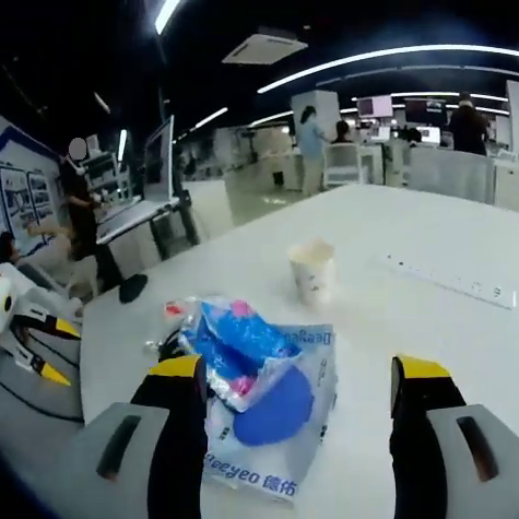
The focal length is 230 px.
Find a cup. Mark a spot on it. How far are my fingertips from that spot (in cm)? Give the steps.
Where the fingertips would meet: at (314, 349), depth: about 12.8 cm
Cup: at (313, 269), depth: about 31.0 cm
Ahead = object depth - fingertip depth = 31.0 - 12.8 = 18.2 cm
Right of the fingertips: about 1.3 cm
Down from the fingertips: about -3.6 cm
Straight-line distance = sqrt(ahead^2 + right^2 + down^2) = sqrt(18.2^2 + 1.3^2 + (-3.6)^2) = 18.6 cm
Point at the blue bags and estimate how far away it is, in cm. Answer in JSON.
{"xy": [259, 377], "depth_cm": 19.7}
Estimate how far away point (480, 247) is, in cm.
40.3
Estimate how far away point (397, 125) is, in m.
2.797
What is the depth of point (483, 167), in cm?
73.2
